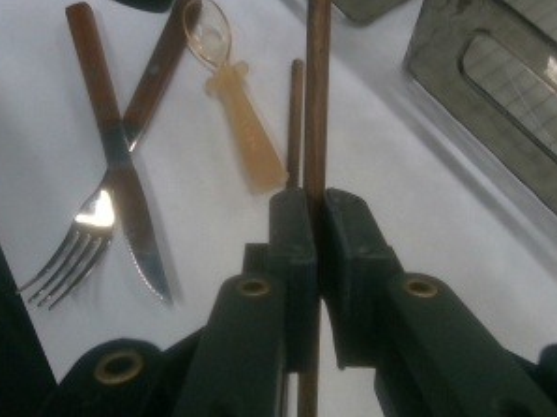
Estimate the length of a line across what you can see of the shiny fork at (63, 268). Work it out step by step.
Actual size ≈ 6.0 cm
Edge pixels: (37, 303), (112, 205)
Size in pixels = sqrt((112 - 37)^2 + (303 - 205)^2) = 123 px
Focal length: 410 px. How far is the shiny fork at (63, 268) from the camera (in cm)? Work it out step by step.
Distance from the camera = focal length * actual size / size in pixels = 410 * 6.0 / 123 = 20.0 cm
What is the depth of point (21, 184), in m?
0.226
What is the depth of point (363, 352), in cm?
7.3
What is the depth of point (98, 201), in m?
0.218
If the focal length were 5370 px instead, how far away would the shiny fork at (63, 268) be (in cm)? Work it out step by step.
Distance from the camera = focal length * actual size / size in pixels = 5370 * 6.0 / 123 = 262.0 cm
